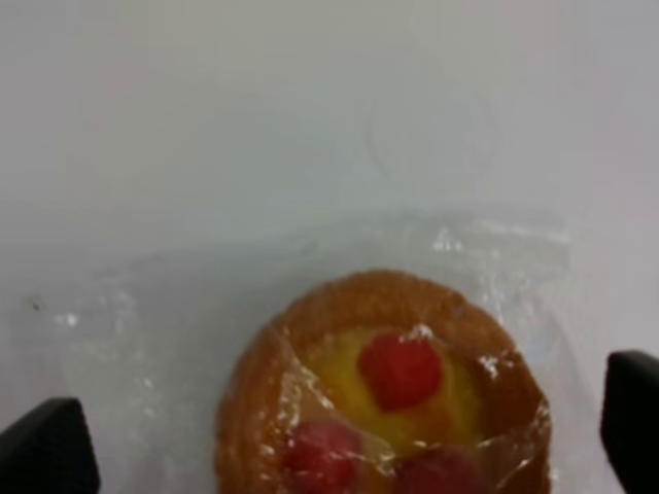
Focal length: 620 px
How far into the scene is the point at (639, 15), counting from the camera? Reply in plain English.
The distance from the camera to the point at (639, 15) is 18.4 cm.
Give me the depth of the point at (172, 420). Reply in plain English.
The distance between the lens and the point at (172, 420) is 15.2 cm.
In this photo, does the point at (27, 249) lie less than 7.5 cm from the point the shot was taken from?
No.
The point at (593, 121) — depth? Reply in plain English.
The picture puts the point at (593, 121) at a depth of 17.3 cm.
